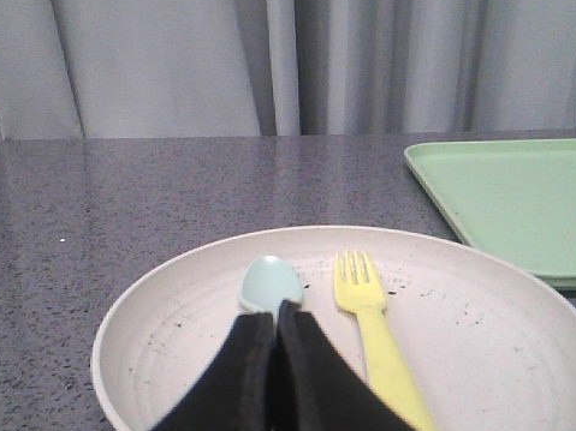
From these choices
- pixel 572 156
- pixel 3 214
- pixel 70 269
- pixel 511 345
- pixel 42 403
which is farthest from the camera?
pixel 572 156

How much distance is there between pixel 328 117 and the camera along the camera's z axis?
0.660m

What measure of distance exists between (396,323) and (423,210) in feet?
0.523

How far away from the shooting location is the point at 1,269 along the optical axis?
1.172 ft

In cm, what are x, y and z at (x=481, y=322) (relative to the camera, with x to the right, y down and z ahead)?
(9.3, 5.1, 28.7)

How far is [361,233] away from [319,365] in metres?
0.248

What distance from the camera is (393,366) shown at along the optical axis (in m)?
0.242

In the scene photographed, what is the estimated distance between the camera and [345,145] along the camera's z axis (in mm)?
607

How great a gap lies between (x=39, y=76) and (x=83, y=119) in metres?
0.062

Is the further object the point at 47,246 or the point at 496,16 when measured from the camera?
the point at 496,16

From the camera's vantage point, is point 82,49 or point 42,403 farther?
point 82,49

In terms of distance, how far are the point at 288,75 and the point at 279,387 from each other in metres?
0.548

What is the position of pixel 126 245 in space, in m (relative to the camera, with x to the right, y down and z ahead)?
(-0.106, 0.020, 0.387)

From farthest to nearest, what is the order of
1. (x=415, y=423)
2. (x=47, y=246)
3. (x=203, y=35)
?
(x=203, y=35) > (x=47, y=246) > (x=415, y=423)

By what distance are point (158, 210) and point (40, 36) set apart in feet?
0.922

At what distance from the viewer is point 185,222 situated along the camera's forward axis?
0.424 m

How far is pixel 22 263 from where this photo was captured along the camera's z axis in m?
0.364

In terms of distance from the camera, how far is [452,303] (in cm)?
30.3

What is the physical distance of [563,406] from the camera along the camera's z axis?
0.736 ft

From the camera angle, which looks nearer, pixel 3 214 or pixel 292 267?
pixel 292 267

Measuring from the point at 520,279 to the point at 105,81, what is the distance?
491 millimetres

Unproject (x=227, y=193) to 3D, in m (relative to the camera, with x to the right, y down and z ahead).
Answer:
(-0.049, -0.018, 0.481)

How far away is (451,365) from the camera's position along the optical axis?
26.3 centimetres
